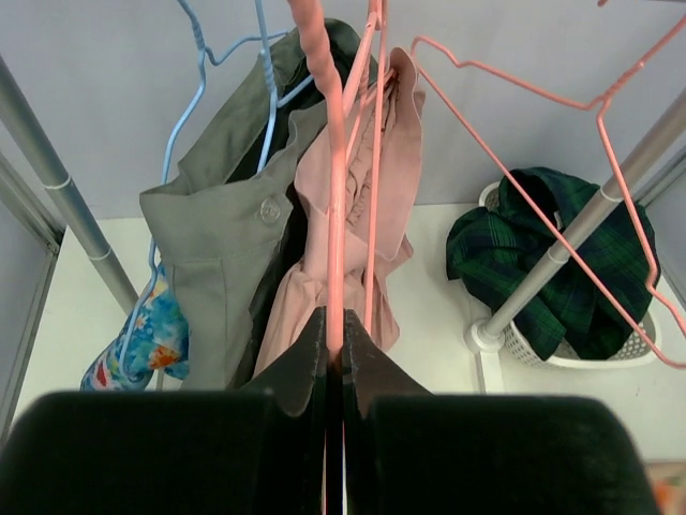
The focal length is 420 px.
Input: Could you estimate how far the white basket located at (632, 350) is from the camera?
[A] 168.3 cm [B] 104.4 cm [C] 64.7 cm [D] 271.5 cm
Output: [C]
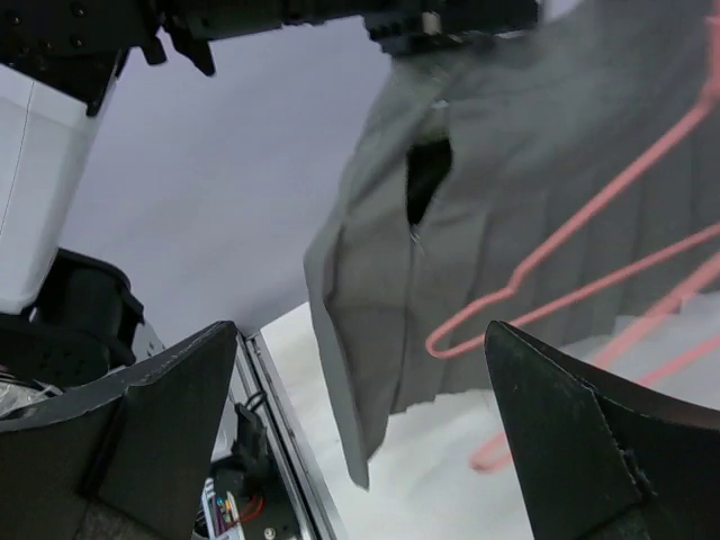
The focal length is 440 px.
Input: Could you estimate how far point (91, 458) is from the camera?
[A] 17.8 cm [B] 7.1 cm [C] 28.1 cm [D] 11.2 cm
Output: [B]
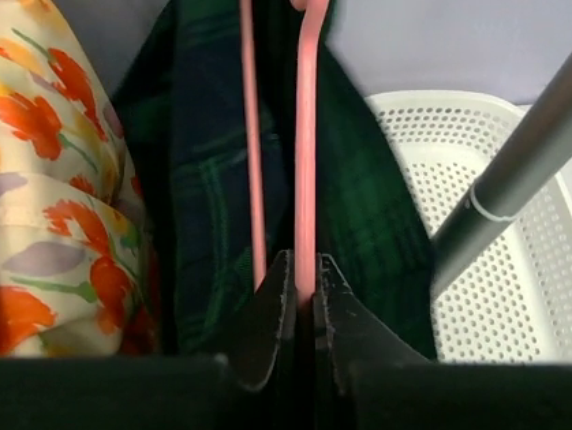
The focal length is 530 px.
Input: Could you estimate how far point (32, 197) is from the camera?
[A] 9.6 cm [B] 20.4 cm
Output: [B]
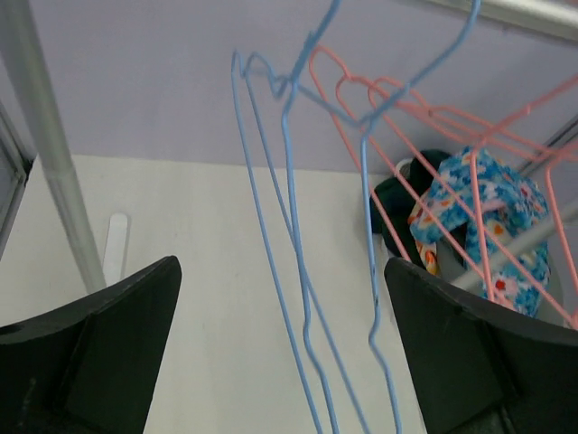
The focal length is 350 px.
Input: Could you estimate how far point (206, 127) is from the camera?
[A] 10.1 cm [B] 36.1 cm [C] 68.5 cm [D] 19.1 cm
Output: [C]
